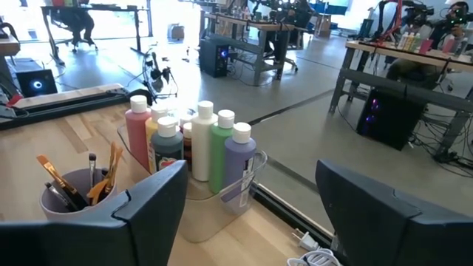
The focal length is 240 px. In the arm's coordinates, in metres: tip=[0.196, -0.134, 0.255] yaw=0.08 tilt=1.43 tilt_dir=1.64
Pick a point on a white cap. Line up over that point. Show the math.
White cap: pixel (242, 128)
Spot straight below the gripper: below the image
Offset right in the image ≈ 0.006 m
Offset up in the image ≈ 0.231 m
Image right, in the arm's axes = (cos(yaw), sin(yaw)) = (cos(0.08), sin(0.08)) = (0.997, 0.080)
Image up, in the arm's axes = (-sin(yaw), cos(yaw)) = (-0.080, 0.997)
Move = offset right × image right + offset up × image up = 0.006 × (0.997, 0.080) + 0.231 × (-0.080, 0.997) = (-0.012, 0.231) m
Goal = tip + move = (0.196, -0.134) + (-0.012, 0.231) = (0.184, 0.097) m
Distance to move = √((-0.012)² + 0.231²) = 0.231 m
Lined up before the move (within 0.02 m)? 0.231 ≥ 0.02, so no
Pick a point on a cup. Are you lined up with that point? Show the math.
Cup: pixel (77, 177)
Spot straight below the gripper: below the image
Offset right in the image ≈ -0.205 m
Offset up in the image ≈ 0.152 m
Image right, in the arm's axes = (cos(yaw), sin(yaw)) = (cos(0.08), sin(0.08)) = (0.997, 0.080)
Image up, in the arm's axes = (-sin(yaw), cos(yaw)) = (-0.080, 0.997)
Move = offset right × image right + offset up × image up = -0.205 × (0.997, 0.080) + 0.152 × (-0.080, 0.997) = (-0.217, 0.135) m
Goal = tip + move = (0.196, -0.134) + (-0.217, 0.135) = (-0.021, 0.001) m
Distance to move = √((-0.217)² + 0.135²) = 0.256 m
Lined up (within 0.02 m)? 0.256 ≥ 0.02, so no
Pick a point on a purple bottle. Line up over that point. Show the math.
Purple bottle: pixel (240, 144)
Spot straight below the gripper: below the image
Offset right in the image ≈ 0.005 m
Offset up in the image ≈ 0.224 m
Image right, in the arm's axes = (cos(yaw), sin(yaw)) = (cos(0.08), sin(0.08)) = (0.997, 0.080)
Image up, in the arm's axes = (-sin(yaw), cos(yaw)) = (-0.080, 0.997)
Move = offset right × image right + offset up × image up = 0.005 × (0.997, 0.080) + 0.224 × (-0.080, 0.997) = (-0.013, 0.224) m
Goal = tip + move = (0.196, -0.134) + (-0.013, 0.224) = (0.183, 0.090) m
Distance to move = √((-0.013)² + 0.224²) = 0.224 m
Lined up before the move (within 0.02 m)? 0.224 ≥ 0.02, so no
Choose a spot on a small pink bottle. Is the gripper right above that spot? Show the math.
Small pink bottle: pixel (138, 114)
Spot straight below the gripper: below the image
Offset right in the image ≈ -0.174 m
Offset up in the image ≈ 0.296 m
Image right, in the arm's axes = (cos(yaw), sin(yaw)) = (cos(0.08), sin(0.08)) = (0.997, 0.080)
Image up, in the arm's axes = (-sin(yaw), cos(yaw)) = (-0.080, 0.997)
Move = offset right × image right + offset up × image up = -0.174 × (0.997, 0.080) + 0.296 × (-0.080, 0.997) = (-0.197, 0.281) m
Goal = tip + move = (0.196, -0.134) + (-0.197, 0.281) = (-0.001, 0.147) m
Distance to move = √((-0.197)² + 0.281²) = 0.343 m
Lined up (within 0.02 m)? 0.343 ≥ 0.02, so no
